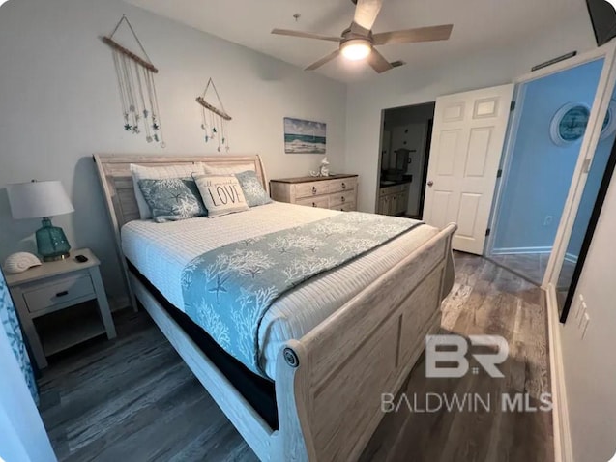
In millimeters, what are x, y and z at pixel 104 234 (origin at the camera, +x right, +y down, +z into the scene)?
(-1749, 29, 2143)

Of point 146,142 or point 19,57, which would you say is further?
point 146,142

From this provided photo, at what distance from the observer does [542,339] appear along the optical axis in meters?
1.78

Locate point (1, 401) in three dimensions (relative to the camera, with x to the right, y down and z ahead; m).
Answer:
(-0.78, 0.43, 0.63)

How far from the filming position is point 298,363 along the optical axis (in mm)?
618

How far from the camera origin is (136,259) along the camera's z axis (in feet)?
5.79

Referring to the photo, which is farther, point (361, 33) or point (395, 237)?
point (361, 33)

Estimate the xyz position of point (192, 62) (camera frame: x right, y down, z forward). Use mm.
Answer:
(-1129, -1653, 2437)

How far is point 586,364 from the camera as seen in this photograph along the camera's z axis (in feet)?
3.57

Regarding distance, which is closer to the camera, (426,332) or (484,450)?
(484,450)

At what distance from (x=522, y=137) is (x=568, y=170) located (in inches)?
27.3

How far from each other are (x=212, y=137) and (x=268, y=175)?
875mm

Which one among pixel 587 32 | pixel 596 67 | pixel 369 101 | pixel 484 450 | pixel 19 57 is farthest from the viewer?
pixel 369 101

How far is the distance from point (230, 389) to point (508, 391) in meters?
1.52

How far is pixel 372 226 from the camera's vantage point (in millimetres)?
1697

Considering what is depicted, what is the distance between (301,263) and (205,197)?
137 cm

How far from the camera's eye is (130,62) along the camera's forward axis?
6.85 ft

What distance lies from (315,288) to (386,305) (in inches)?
13.1

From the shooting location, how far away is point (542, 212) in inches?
129

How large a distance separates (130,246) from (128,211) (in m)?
0.47

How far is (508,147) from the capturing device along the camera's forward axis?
9.51ft

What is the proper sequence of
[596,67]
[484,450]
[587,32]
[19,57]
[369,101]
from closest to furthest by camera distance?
[484,450] < [19,57] < [587,32] < [596,67] < [369,101]

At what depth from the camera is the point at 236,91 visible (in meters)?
2.81
